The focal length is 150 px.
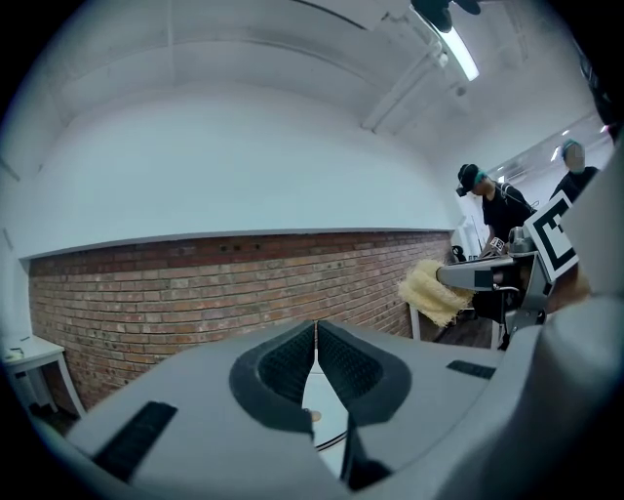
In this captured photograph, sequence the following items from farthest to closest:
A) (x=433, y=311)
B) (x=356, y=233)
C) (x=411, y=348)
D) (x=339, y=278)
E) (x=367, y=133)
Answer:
(x=367, y=133), (x=356, y=233), (x=339, y=278), (x=433, y=311), (x=411, y=348)

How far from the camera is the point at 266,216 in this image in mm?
745

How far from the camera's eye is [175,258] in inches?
24.61

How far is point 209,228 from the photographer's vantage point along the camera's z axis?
2.018 ft

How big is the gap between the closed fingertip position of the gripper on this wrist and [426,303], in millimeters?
167

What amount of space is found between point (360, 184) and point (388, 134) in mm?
1513

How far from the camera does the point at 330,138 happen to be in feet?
3.68

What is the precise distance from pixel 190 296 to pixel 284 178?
0.85 m

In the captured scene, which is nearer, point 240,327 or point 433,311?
point 433,311

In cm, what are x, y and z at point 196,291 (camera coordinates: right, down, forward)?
(-61.1, 22.7, 63.6)

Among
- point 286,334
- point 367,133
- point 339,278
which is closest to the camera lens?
point 286,334

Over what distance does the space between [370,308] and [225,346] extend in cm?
114.7

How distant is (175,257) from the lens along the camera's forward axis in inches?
24.65

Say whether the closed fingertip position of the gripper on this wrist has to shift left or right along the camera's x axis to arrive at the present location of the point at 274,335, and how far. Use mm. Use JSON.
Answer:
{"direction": "left", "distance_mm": 32}

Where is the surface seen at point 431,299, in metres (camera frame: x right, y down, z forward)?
(0.165, 0.071, 0.168)

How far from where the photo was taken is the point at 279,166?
844 millimetres

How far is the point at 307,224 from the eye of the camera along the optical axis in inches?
32.77

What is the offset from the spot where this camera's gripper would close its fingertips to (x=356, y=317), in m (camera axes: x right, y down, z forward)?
(0.296, 0.440, 0.854)

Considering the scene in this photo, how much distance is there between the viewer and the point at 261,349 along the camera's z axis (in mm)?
65

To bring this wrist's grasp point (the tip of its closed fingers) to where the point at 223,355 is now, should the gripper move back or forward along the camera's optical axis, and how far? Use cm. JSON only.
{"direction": "back", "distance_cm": 5.5}

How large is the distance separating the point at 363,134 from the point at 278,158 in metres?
1.20

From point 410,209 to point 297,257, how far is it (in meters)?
1.31

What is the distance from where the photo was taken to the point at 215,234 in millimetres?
661

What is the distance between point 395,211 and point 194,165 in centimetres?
154.6

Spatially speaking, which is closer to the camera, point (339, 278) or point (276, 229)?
point (276, 229)

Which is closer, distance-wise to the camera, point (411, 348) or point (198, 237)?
point (411, 348)

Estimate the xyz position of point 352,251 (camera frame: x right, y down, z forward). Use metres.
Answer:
(0.295, 0.024, 1.088)
